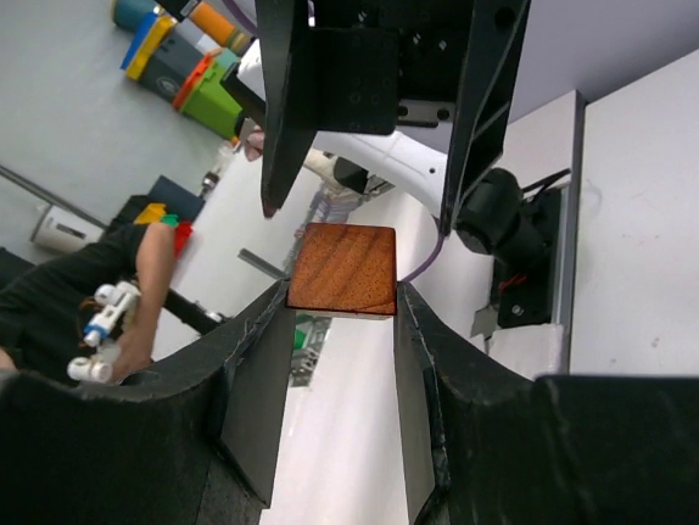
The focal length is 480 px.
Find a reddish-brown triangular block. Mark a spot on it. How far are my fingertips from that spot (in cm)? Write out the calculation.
Where the fingertips would meet: pixel (344, 289), depth ≈ 14.9 cm
Reddish-brown triangular block: pixel (345, 266), depth ≈ 13.9 cm
Forward = object depth - fingertip depth = 13.9 - 14.9 = -1.0 cm
Right of the fingertips ≈ 0.1 cm
Down from the fingertips ≈ -0.8 cm
Distance = √(forward² + right² + down²) = √((-1.0)² + 0.1² + (-0.8)²) = 1.3 cm
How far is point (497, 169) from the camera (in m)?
0.548
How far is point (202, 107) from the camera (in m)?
2.868
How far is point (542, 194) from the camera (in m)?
0.652
